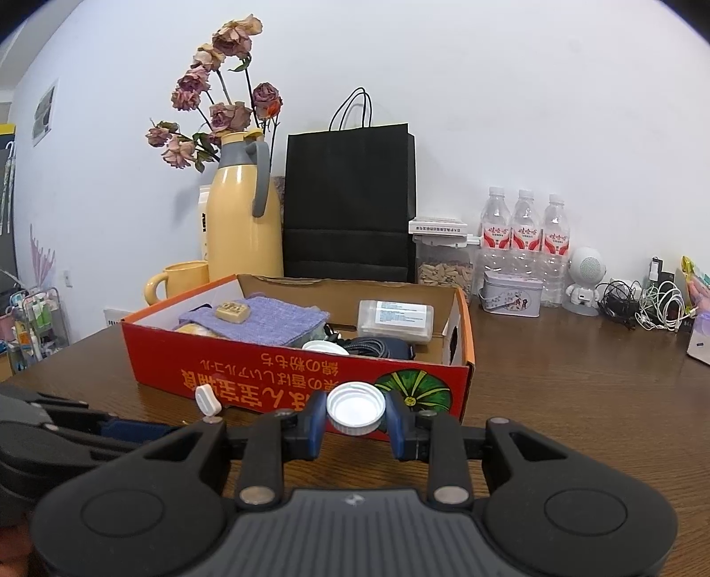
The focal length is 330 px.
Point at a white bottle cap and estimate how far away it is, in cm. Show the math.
Location: (356, 408)
Endpoints: (356, 381), (356, 436)
Apparent size = 436 − 381 = 55 px
Actual size ≈ 2.3 cm
Distance from the camera = focal length × actual size ÷ apparent size = 330 × 2.3 ÷ 55 = 13.8 cm
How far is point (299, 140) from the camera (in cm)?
58.7
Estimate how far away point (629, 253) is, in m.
0.532
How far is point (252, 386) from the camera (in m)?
0.248
